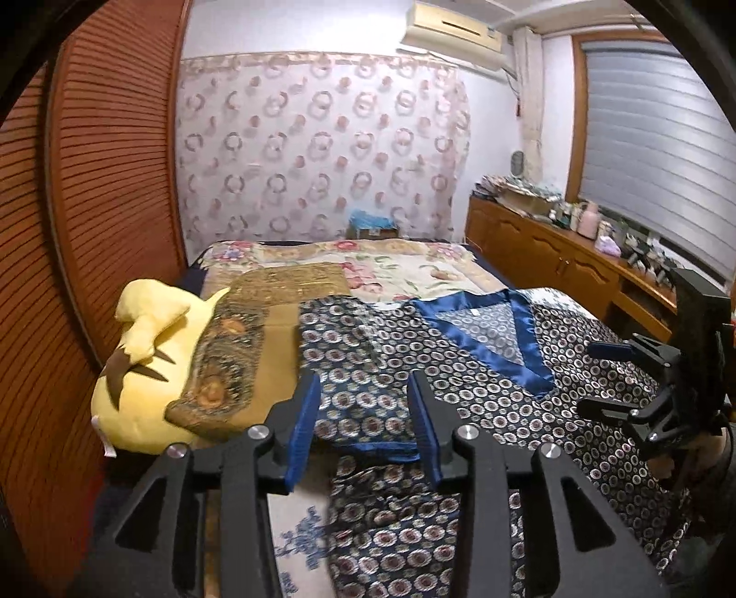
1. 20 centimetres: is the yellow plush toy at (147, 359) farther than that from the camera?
yes
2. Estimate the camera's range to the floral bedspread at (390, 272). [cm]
125.4
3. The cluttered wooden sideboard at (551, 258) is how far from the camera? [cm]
145.2
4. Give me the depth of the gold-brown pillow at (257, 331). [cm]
30.9
